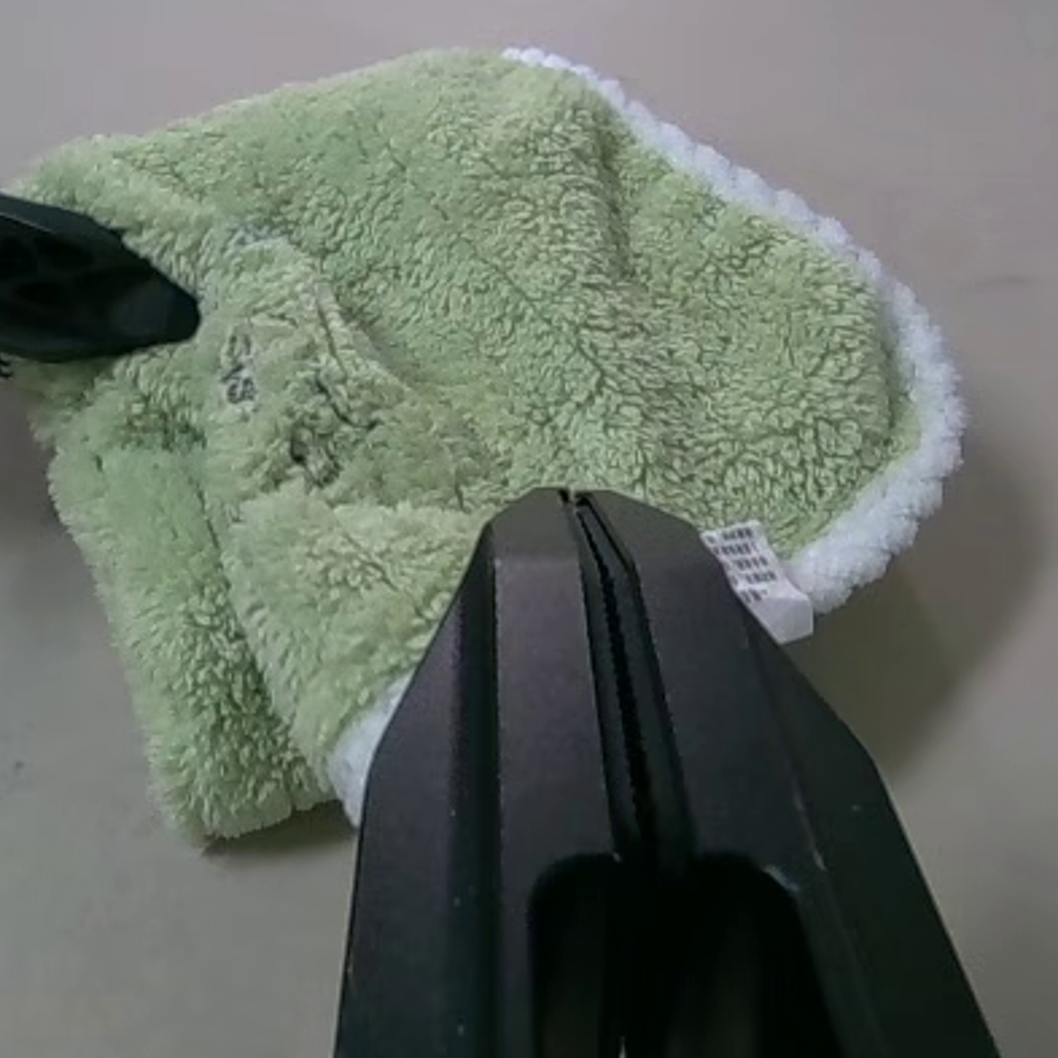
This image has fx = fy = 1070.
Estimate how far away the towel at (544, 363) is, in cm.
17.3
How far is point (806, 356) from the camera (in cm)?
16.1
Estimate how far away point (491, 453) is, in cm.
15.7
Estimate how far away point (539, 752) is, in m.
0.06
